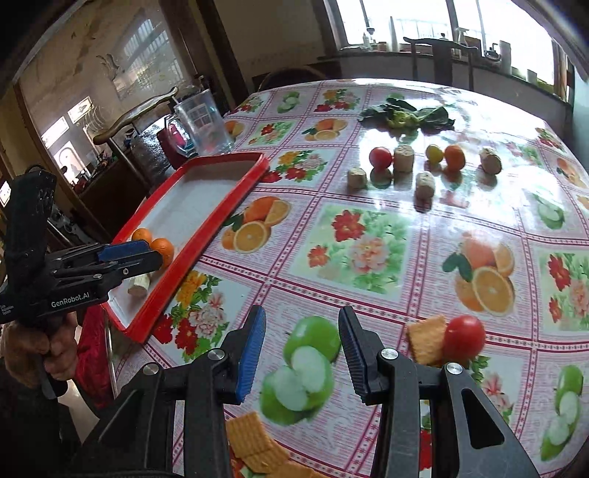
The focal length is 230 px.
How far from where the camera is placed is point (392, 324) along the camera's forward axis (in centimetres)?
15.3

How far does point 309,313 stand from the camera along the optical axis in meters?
0.175

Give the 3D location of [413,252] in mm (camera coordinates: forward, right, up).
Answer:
(185, 100, 0)

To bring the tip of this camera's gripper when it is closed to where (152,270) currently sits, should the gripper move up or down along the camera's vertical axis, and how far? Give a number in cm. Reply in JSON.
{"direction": "up", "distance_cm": 2.1}

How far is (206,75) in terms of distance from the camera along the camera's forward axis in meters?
1.188

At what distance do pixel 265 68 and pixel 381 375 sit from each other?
2.086m

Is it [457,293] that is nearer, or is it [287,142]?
[457,293]

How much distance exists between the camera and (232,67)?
1.304m

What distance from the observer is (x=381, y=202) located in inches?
9.11

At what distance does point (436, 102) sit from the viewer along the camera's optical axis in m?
0.333

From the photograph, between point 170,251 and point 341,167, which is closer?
point 170,251

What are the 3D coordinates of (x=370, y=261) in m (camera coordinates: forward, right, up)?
(0.191, 0.061, -0.007)

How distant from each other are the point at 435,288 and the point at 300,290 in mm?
114

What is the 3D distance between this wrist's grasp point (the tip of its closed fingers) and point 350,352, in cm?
4.5

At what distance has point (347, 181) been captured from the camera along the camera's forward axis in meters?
0.258

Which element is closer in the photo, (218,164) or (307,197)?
(307,197)

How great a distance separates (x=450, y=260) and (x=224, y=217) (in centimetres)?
25.0

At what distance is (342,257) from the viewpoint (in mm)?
200

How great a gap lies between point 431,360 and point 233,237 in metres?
0.231

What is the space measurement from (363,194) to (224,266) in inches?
6.81

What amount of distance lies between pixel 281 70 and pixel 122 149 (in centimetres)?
131.2

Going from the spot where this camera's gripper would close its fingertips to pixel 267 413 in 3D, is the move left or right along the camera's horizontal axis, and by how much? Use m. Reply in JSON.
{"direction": "left", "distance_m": 0.025}

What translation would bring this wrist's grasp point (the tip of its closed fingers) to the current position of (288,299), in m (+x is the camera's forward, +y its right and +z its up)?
(0.058, -0.011, -0.003)

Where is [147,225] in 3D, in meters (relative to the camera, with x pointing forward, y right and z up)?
(0.337, -0.275, 0.049)

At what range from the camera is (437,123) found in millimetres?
294

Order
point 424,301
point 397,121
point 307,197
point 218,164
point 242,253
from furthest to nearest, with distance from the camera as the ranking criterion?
1. point 218,164
2. point 397,121
3. point 307,197
4. point 242,253
5. point 424,301

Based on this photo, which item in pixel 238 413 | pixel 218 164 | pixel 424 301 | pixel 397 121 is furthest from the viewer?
pixel 218 164
